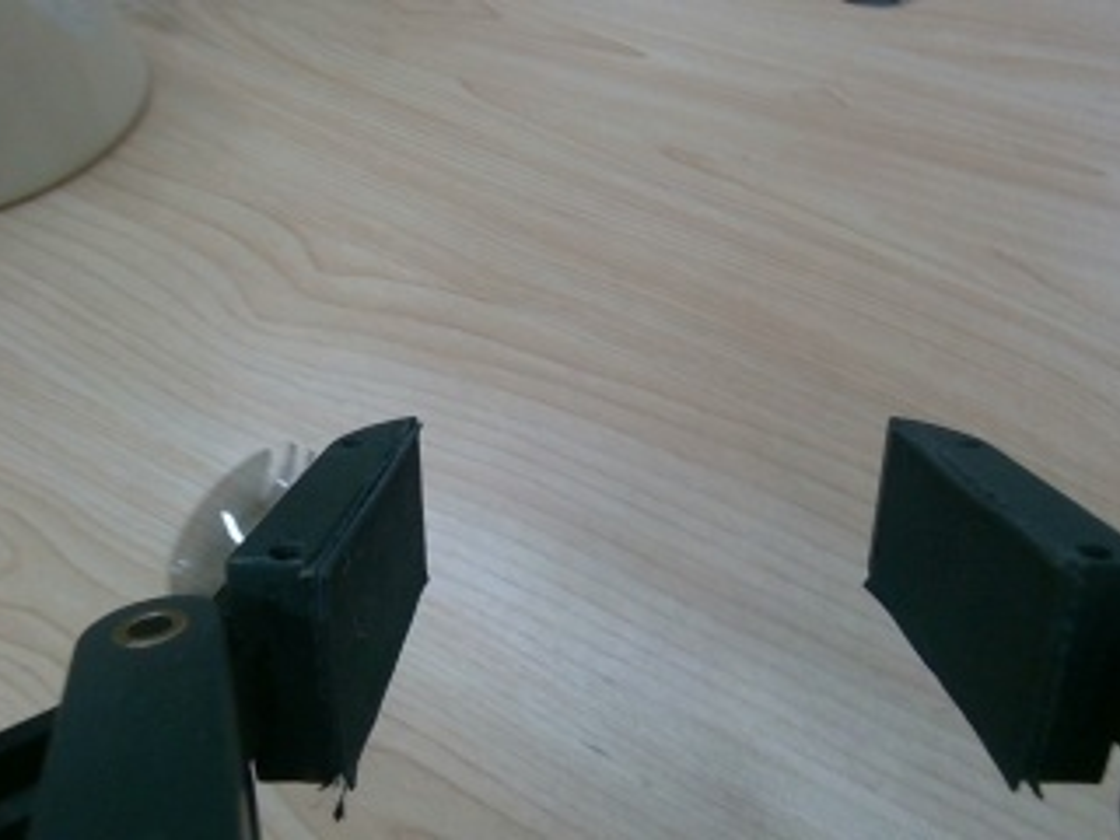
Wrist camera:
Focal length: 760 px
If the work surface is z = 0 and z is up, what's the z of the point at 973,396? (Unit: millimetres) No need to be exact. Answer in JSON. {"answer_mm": 0}
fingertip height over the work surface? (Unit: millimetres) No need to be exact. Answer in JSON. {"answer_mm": 76}
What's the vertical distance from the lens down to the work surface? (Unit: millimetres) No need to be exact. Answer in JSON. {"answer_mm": 172}
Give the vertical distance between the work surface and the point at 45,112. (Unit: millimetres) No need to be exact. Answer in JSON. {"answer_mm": 26}
